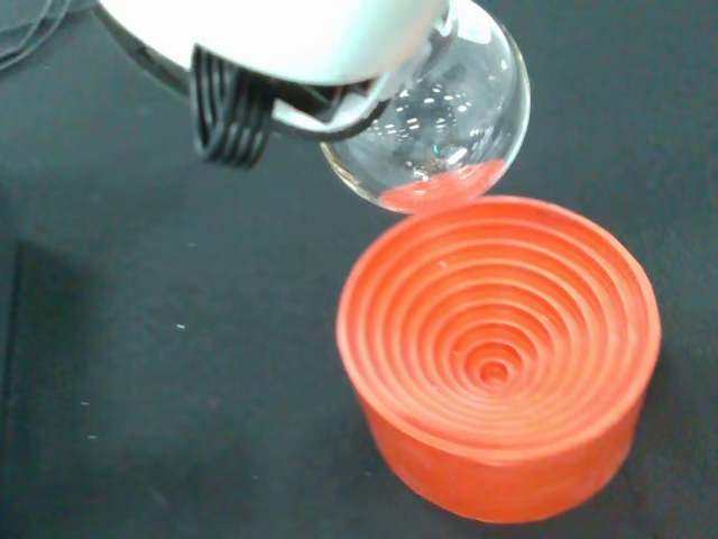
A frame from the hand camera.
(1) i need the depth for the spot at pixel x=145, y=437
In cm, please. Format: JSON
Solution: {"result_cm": 26.4}
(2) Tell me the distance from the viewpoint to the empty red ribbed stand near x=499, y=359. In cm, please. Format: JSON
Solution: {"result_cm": 23.9}
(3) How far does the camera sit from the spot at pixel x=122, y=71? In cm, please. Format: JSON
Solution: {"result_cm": 42.3}
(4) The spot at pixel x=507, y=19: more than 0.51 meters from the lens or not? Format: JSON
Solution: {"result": false}
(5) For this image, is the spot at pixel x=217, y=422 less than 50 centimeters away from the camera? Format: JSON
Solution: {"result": true}
